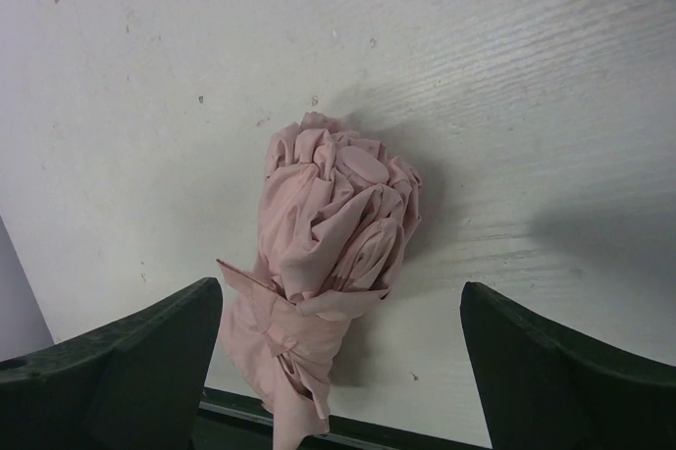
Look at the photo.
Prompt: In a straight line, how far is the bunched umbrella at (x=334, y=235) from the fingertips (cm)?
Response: 1.9 centimeters

